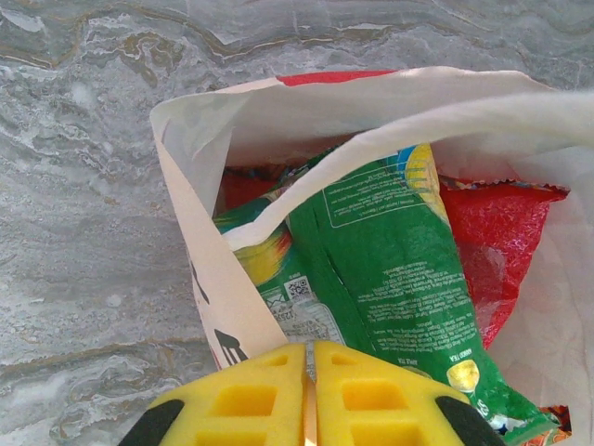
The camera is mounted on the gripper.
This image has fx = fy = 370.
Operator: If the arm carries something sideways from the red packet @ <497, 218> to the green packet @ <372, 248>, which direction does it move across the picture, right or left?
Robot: Left.
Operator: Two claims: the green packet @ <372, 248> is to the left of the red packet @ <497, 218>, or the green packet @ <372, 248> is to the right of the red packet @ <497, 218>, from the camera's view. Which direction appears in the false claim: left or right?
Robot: Right.
